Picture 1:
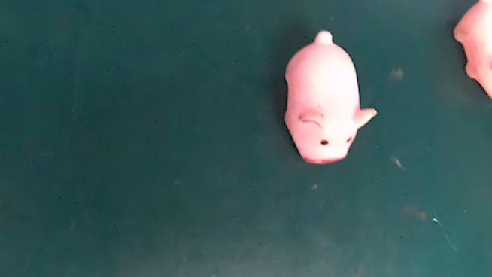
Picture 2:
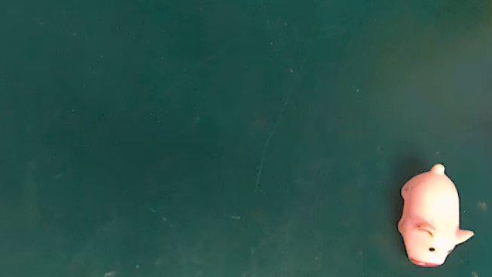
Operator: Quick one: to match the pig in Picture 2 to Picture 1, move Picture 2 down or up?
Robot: up
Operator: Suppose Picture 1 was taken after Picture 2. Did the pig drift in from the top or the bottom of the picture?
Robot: the bottom
